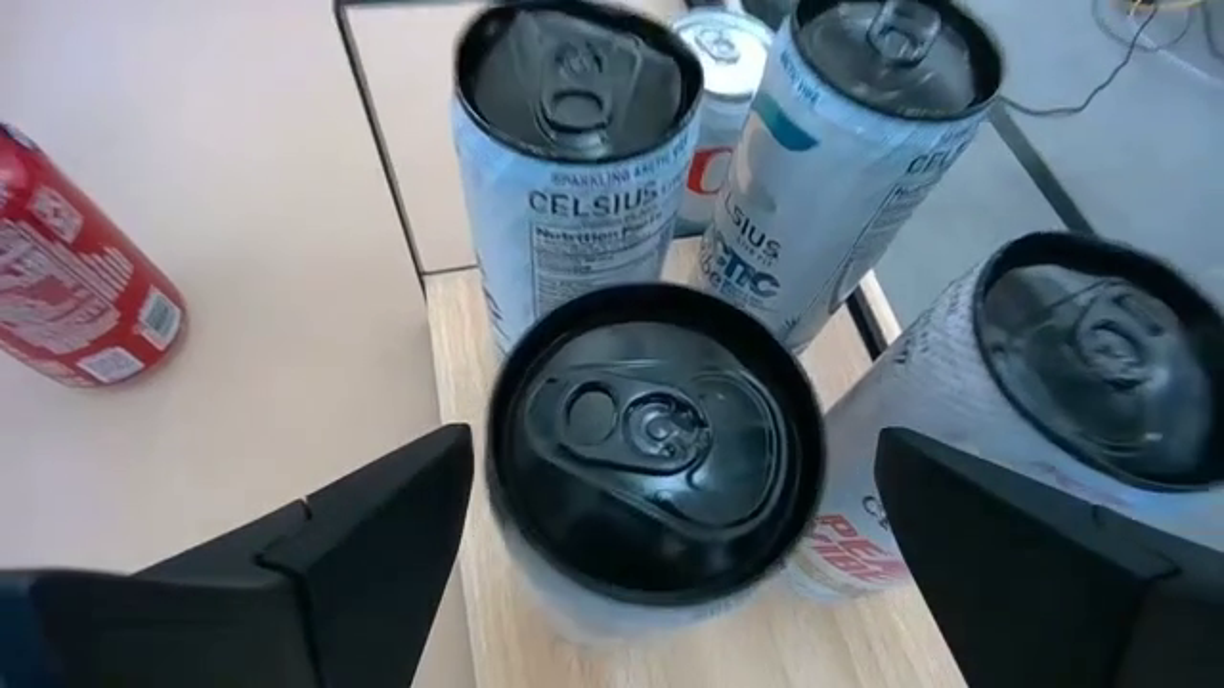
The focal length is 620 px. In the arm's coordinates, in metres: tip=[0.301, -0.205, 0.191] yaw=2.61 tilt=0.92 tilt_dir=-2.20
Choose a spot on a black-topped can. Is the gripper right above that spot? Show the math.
Black-topped can: pixel (655, 459)
Where the gripper would land: (678, 452)
Error right in the image ~ -0.006 m
Error up in the image ~ -0.006 m
Image right, in the arm's axes = (cos(yaw), sin(yaw)) = (cos(2.61), sin(2.61)) = (-0.862, 0.507)
Image up, in the arm's axes = (-sin(yaw), cos(yaw)) = (-0.507, -0.862)
Move = error right * image right + error up * image up = -0.006 * (-0.862, 0.507) + (-0.006) * (-0.507, -0.862) = (0.008, 0.002) m
Target = tip + move = (0.301, -0.205) + (0.008, 0.002) = (0.309, -0.203) m
Length of the move = sqrt(0.008**2 + 0.002**2) = 0.008 m
Lined up (within 0.02 m)? 0.008 < 0.02, so yes
